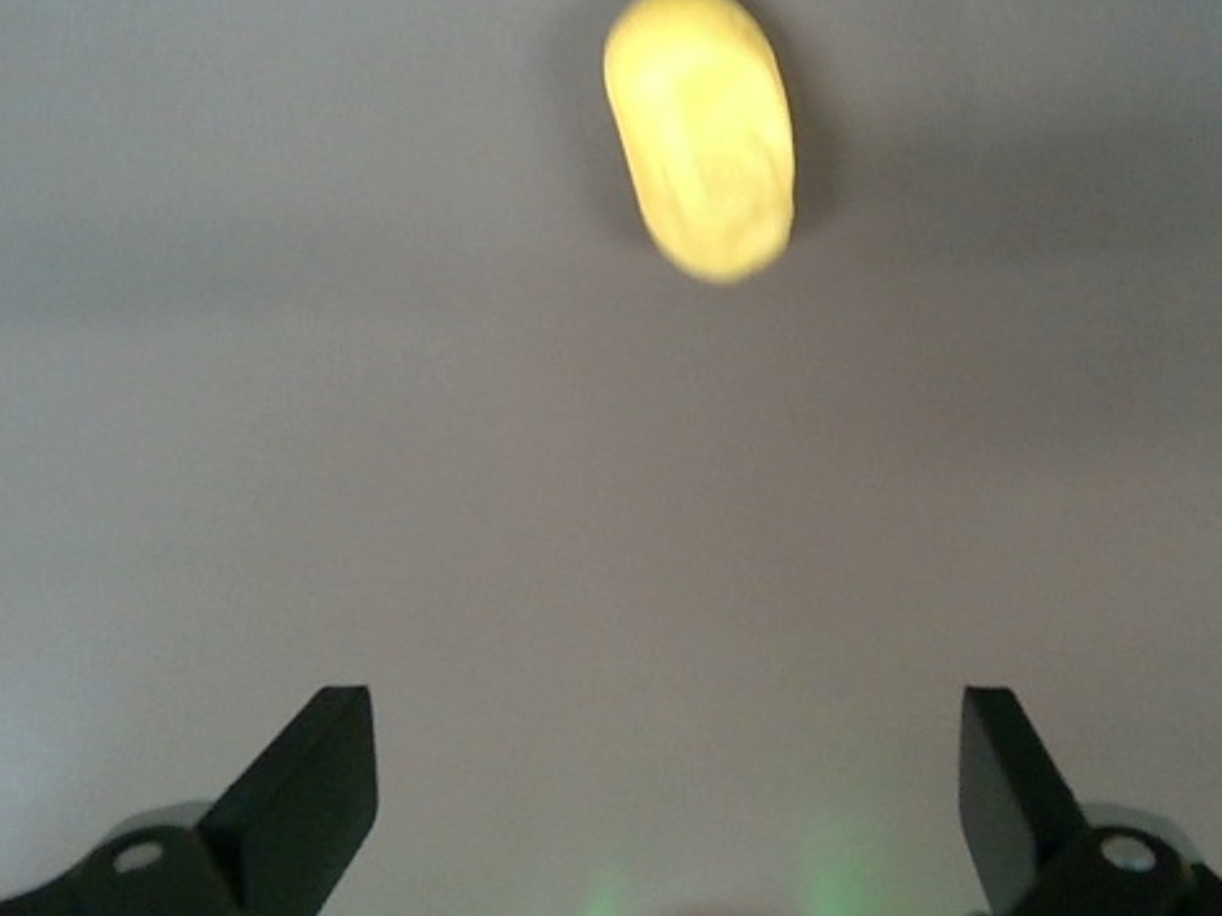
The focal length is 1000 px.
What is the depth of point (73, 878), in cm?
10.2
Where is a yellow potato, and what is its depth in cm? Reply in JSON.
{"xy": [698, 96], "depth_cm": 29.1}
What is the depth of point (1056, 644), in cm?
45.2
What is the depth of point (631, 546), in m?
0.426
